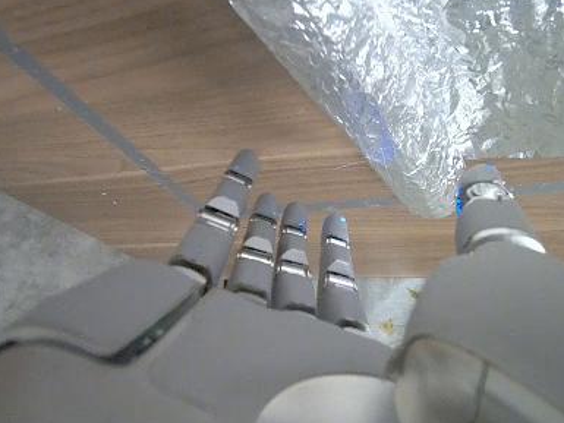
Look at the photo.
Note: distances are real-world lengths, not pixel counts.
Input: For the log: distance between pixel (91, 264) and pixel (381, 166)?
Output: approx. 49.0 centimetres
Input: Guess how far pixel (6, 160) is from the lens.
Output: approx. 37.7 centimetres
Input: What's farther from the viewpoint: pixel (381, 166) or pixel (492, 3)?
Output: pixel (381, 166)
Input: What's the camera depth reading for pixel (440, 69)?
Output: approx. 19.7 centimetres
